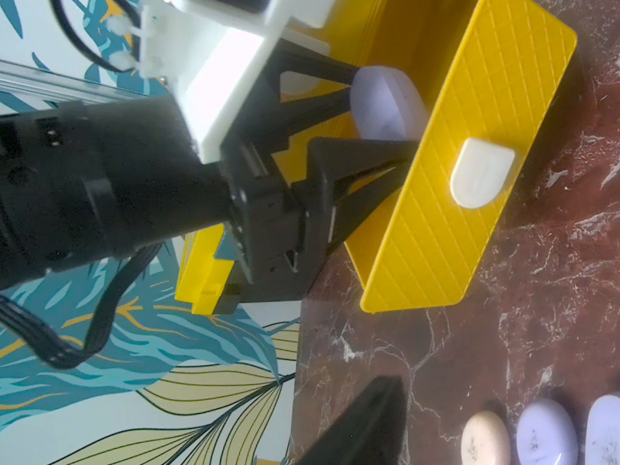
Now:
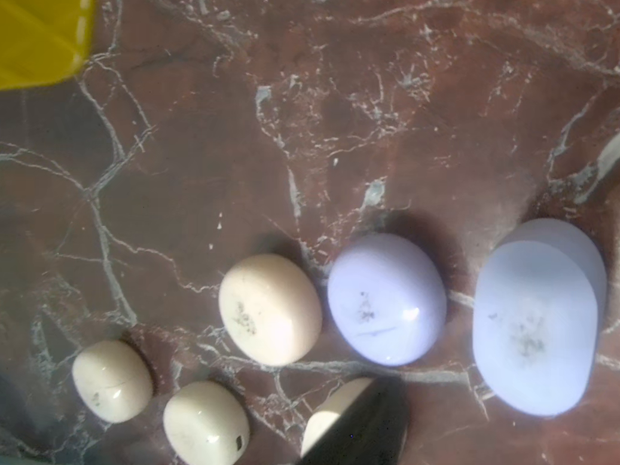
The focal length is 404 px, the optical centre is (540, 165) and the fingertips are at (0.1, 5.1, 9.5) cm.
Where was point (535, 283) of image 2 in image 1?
[613, 419]
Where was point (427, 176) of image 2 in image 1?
[572, 365]
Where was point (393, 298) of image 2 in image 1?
[549, 438]
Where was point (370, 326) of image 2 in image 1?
[535, 455]
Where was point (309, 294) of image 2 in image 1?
[506, 442]
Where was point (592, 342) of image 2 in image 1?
out of view
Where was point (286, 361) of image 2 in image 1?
out of view
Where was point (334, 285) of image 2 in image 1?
[520, 426]
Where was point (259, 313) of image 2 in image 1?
[481, 445]
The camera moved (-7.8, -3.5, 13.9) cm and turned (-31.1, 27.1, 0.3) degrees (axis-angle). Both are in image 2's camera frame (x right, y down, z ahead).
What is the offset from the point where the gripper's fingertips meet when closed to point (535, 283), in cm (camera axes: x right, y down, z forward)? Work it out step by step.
Same point in image 1: (613, 419)
Lens distortion: small
Without the rotation = (613, 419) rotated by (31.1, -27.1, -0.3) degrees = (417, 172)
Disparity in x = 417 - 535 = -118 px
Pixels from centre = 417 - 540 = -123 px
Depth = (focal length × move right - pixels from centre × move ahead) / disparity = (404 × (-7.8) - (-123) × 13.9) / (-118) = (-3151.2 - (-1709.7)) / (-118) = -1441.5 / (-118) = 12.2 cm
Right of the camera ≈ -0.2 cm
Down from the camera ≈ 3.3 cm
Offset = (right, down, depth) - fingertips = (-0.2, 3.3, 12.2) - (0.1, 5.1, 9.5) = (-0.3, -1.8, 2.7) cm
Between the fingers? no
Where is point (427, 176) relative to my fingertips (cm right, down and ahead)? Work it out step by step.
Same point in image 1: (572, 365)
Lens distortion: small
Without the rotation = (572, 365) rotated by (31.1, -27.1, -0.3) degrees = (375, 133)
Disparity in x = 375 - 427 = -52 px
Pixels from centre = 375 - 540 = -165 px
Depth = (focal length × move right - pixels from centre × move ahead) / disparity = (404 × (-7.8) - (-165) × 13.9) / (-52) = (-3151.2 - (-2293.5)) / (-52) = -857.7 / (-52) = 16.5 cm
Right of the camera = (x - centre x) × depth / focal length = (427 - 540) × 16.5 / 404 = -4.6 cm
Down from the camera = (y - centre y) × depth / focal length = (176 - 165) × 16.5 / 404 = 0.4 cm
Offset = (right, down, depth) - fingertips = (-4.6, 0.4, 16.5) - (0.1, 5.1, 9.5) = (-4.7, -4.7, 7.0) cm
Between the fingers? no
